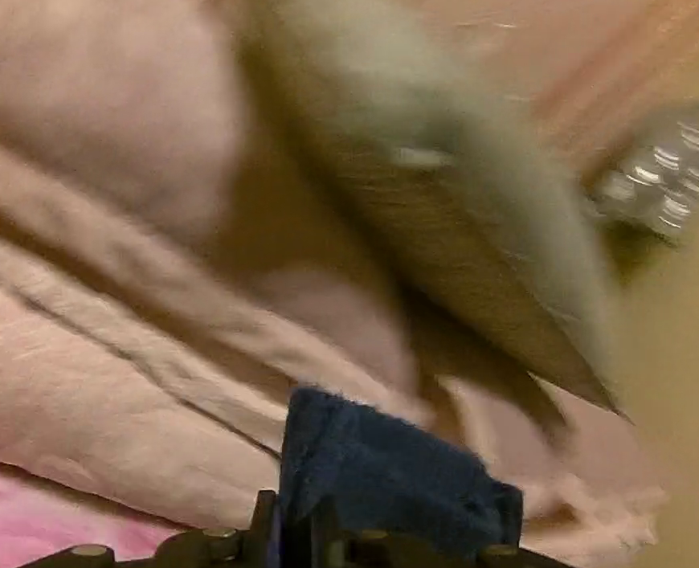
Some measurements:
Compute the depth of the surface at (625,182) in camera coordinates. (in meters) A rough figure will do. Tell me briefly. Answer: Roughly 1.68 m from the viewpoint.
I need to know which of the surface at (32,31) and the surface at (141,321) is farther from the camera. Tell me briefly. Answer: It would be the surface at (141,321).
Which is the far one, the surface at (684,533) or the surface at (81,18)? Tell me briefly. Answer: The surface at (684,533) is further.
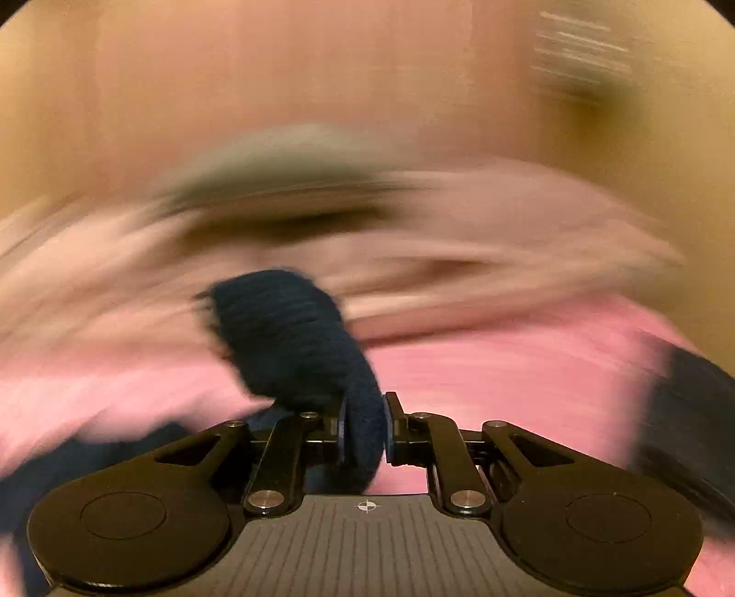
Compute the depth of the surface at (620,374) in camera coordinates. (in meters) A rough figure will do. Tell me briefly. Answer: Roughly 0.39 m from the viewpoint.
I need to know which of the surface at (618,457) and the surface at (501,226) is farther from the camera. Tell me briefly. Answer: It would be the surface at (501,226).
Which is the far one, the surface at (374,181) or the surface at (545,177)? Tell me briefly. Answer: The surface at (545,177) is further.
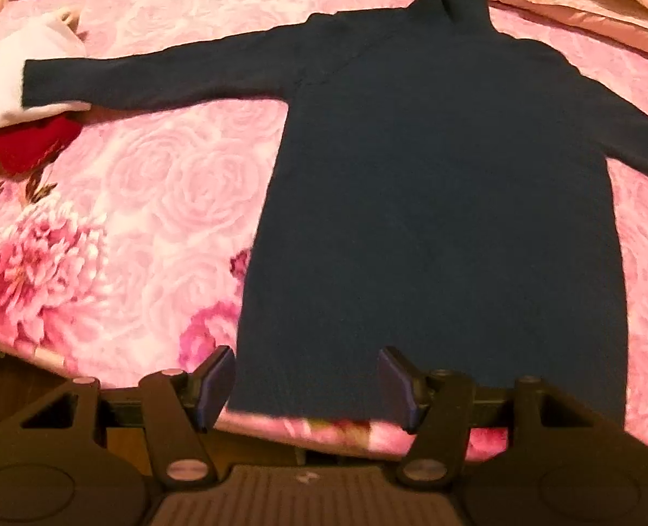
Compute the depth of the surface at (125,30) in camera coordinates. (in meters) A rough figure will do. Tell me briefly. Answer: Roughly 0.59 m from the viewpoint.
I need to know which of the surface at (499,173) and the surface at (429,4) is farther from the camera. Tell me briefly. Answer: It would be the surface at (429,4).
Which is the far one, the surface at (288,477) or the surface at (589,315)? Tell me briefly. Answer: The surface at (589,315) is further.
